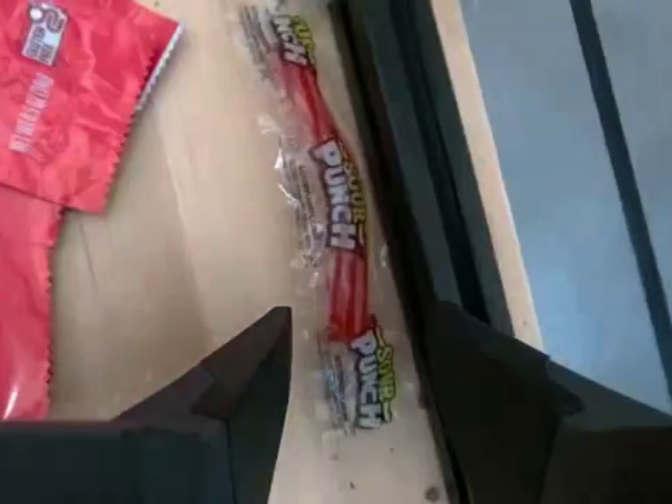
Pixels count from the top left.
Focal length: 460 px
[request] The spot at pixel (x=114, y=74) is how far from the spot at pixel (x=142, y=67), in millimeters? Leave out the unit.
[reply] 7
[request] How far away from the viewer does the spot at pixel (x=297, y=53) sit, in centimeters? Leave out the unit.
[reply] 12.4
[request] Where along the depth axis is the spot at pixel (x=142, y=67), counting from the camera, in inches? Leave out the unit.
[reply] 4.2
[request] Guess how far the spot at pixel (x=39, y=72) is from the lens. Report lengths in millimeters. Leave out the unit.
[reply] 98
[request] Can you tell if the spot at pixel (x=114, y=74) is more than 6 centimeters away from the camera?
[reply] Yes
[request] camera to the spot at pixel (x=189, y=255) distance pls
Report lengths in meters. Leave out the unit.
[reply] 0.112
